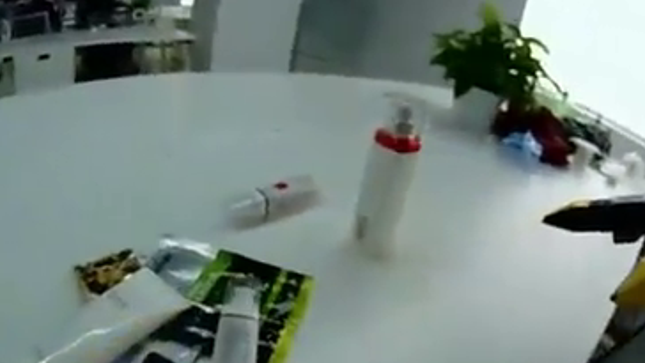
At a constant speed, which of the potted plant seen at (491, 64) or the red-collared white pump bottle seen at (394, 156) would the camera reach sooner if heading straight for it? the red-collared white pump bottle
Sweeping the red-collared white pump bottle seen at (394, 156) closer to the potted plant: fingers go on which side of the red-collared white pump bottle seen at (394, 156), left or right, in the camera view? left
Of the two ends of the x-interval covering the red-collared white pump bottle seen at (394, 156) and the potted plant, which, left or right, is set by the potted plant? right
In OpenGL-style texture coordinates with v = 0 at the bottom of the image, which has the smaller v, the potted plant or the red-collared white pump bottle seen at (394, 156)? the red-collared white pump bottle
If the two objects were slid sideways until they lined up along the camera's line of sight, which would block the other from view, the red-collared white pump bottle seen at (394, 156) or the potted plant? the red-collared white pump bottle
In a y-up frame laid over the photo, is the y component of the offset vector from the red-collared white pump bottle seen at (394, 156) toward the potted plant negative or positive? positive
